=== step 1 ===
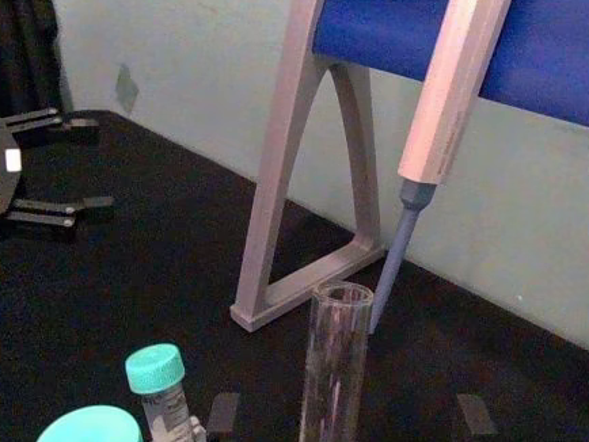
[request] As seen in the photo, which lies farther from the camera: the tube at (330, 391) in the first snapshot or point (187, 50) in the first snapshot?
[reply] point (187, 50) in the first snapshot
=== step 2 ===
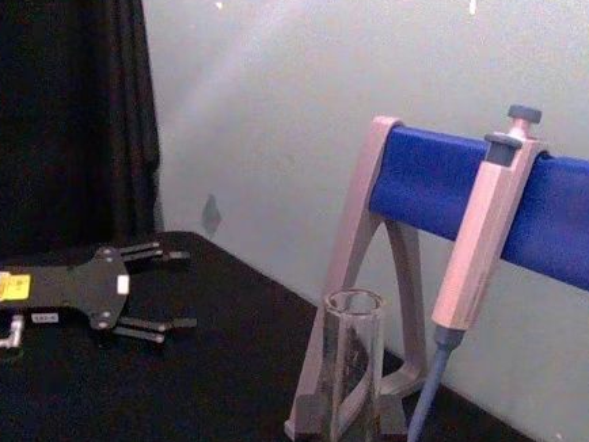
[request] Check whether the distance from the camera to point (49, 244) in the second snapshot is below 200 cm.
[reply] yes
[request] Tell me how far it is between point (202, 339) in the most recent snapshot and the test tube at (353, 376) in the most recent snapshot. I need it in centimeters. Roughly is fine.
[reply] 50 cm
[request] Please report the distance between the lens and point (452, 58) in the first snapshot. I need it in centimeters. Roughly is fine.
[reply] 25 cm
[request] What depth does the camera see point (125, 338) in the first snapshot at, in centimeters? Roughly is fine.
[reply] 41 cm
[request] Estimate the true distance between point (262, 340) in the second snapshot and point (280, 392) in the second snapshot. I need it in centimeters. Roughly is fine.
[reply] 10 cm
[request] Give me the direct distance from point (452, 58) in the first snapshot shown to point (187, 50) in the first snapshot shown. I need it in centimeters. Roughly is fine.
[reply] 48 cm
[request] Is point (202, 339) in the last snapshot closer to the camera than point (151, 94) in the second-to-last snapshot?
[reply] yes
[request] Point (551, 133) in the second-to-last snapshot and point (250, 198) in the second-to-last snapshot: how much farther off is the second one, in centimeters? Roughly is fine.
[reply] 24 cm
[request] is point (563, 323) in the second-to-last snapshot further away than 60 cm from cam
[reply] no
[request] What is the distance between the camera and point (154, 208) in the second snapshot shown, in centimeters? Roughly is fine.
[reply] 108 cm
